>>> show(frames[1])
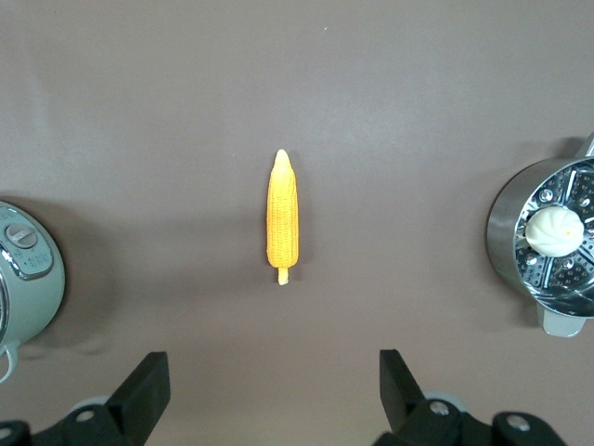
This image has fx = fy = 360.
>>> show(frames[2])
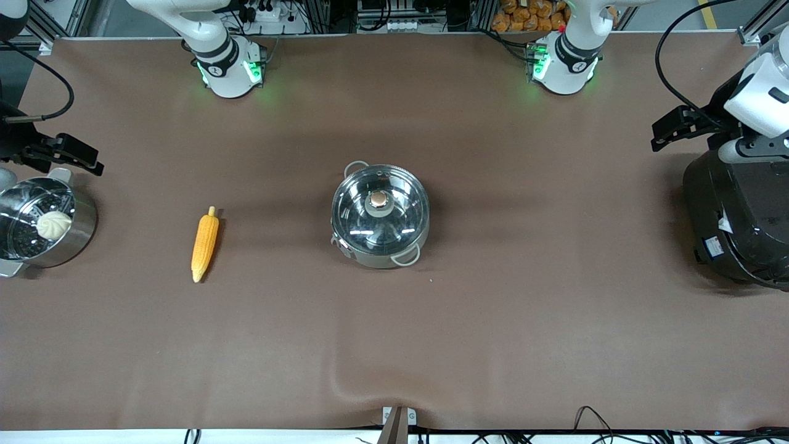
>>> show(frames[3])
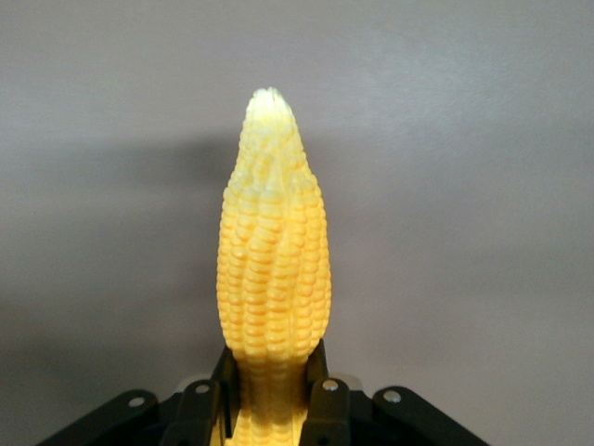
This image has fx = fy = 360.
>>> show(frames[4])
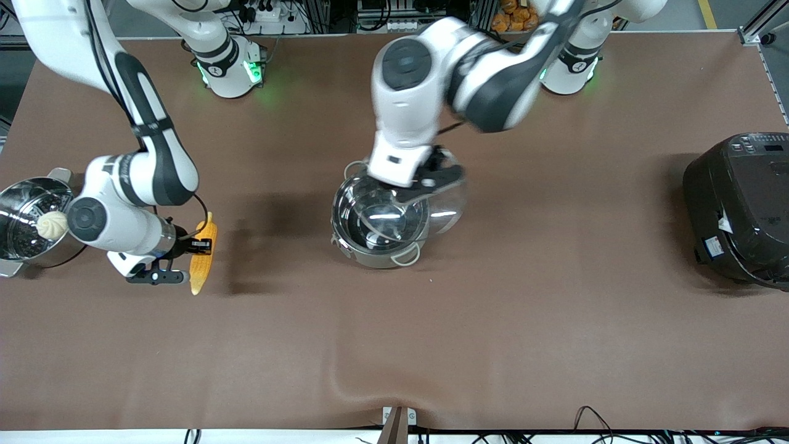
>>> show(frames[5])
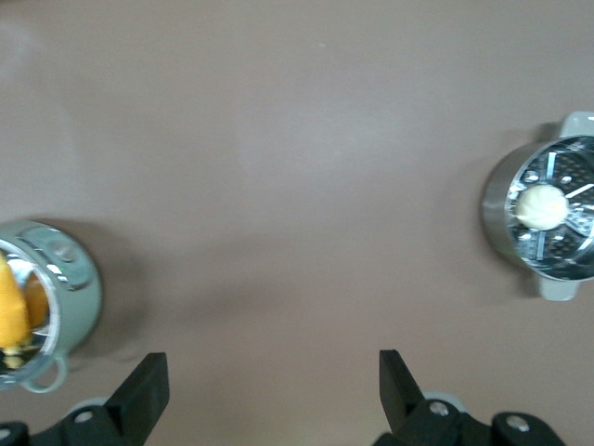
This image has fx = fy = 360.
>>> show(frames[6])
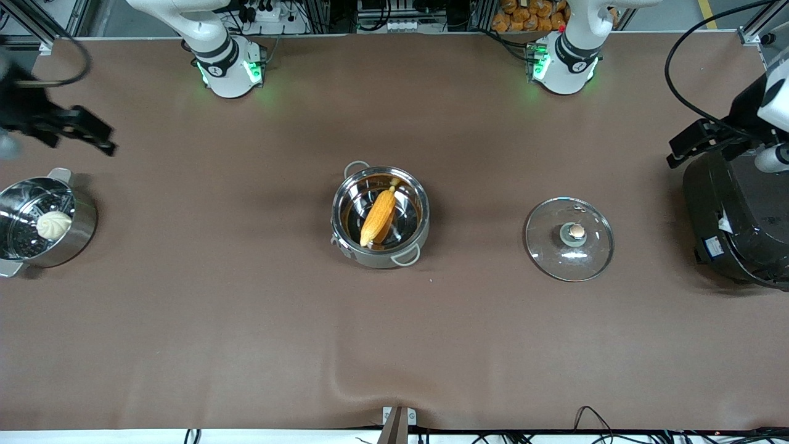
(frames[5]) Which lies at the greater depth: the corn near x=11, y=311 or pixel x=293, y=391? Pixel x=293, y=391
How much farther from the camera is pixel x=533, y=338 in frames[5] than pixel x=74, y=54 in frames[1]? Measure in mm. 129 mm
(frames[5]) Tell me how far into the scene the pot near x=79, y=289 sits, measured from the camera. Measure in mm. 559 mm
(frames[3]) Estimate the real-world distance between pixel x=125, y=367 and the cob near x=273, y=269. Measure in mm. 237 mm
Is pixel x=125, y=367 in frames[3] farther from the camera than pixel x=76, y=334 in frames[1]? Nope
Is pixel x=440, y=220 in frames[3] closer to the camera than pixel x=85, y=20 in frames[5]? Yep
